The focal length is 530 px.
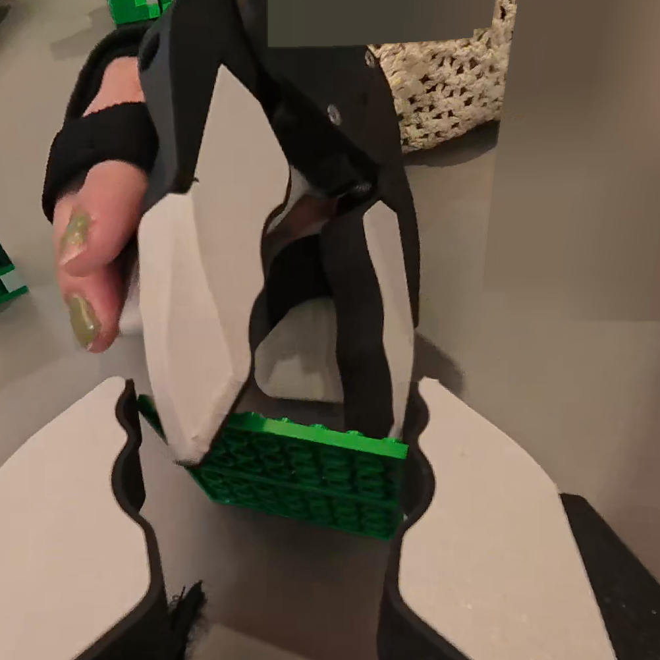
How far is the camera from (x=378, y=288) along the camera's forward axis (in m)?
0.164

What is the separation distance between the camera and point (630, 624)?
0.223 ft

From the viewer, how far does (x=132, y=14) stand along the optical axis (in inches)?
15.82

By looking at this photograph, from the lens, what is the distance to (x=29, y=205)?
28.6 centimetres

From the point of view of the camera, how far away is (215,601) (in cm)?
14.6

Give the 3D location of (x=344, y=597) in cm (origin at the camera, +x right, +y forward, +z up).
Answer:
(0.4, 14.9, -8.1)

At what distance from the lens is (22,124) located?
34.6cm

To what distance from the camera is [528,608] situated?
0.069 m

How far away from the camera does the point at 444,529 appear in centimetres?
8.1

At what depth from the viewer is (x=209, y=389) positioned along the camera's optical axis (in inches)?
4.20
